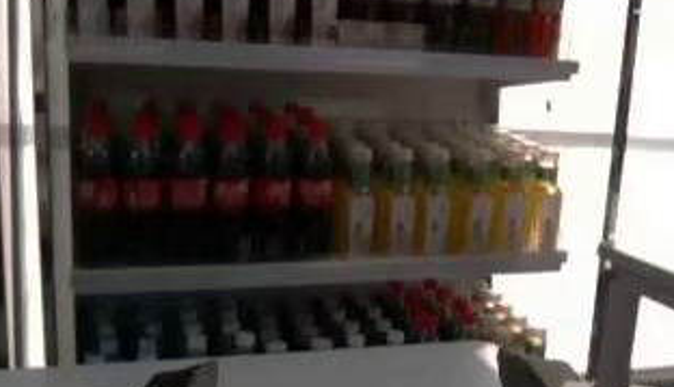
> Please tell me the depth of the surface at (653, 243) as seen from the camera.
1.19 meters
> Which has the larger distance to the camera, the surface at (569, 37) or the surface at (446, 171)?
the surface at (569, 37)
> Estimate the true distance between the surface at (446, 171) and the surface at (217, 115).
0.41 meters
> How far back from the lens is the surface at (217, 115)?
1.21 meters
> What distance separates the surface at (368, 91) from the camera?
1.58 meters
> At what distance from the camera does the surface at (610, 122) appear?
1.95 meters
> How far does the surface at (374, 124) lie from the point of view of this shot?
1.52 meters
